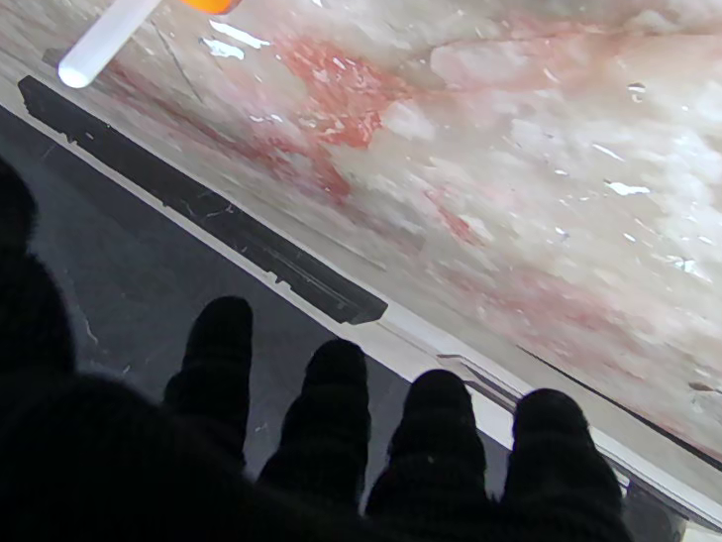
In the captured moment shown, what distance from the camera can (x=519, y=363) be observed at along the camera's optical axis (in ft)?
1.68

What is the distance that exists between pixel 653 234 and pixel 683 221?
0.063ft

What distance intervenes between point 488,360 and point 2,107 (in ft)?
2.25

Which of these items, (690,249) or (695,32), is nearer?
(695,32)

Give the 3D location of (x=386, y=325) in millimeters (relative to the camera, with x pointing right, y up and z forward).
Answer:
(24, -55, 581)

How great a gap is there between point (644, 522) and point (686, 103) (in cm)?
49.4

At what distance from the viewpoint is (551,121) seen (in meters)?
0.21

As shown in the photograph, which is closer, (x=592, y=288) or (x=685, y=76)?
(x=685, y=76)

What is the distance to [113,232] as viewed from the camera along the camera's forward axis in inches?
24.80

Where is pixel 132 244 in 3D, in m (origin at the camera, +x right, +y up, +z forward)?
(-0.280, 0.032, 0.627)

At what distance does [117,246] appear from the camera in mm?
624

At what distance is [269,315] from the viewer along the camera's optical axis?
24.03 inches

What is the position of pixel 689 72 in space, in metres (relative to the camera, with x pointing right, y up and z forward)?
(0.087, 0.054, 0.157)

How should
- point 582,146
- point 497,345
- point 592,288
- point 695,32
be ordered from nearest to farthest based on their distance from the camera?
point 695,32, point 582,146, point 592,288, point 497,345

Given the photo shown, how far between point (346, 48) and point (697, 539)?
550mm

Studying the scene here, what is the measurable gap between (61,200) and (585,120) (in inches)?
25.04

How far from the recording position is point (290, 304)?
0.62 meters

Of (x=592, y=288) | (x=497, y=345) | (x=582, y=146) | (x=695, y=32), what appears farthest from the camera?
(x=497, y=345)

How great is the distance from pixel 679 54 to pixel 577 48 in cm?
2.7

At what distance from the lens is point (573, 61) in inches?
6.90

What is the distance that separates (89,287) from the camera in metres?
0.60

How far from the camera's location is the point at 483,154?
0.821 feet
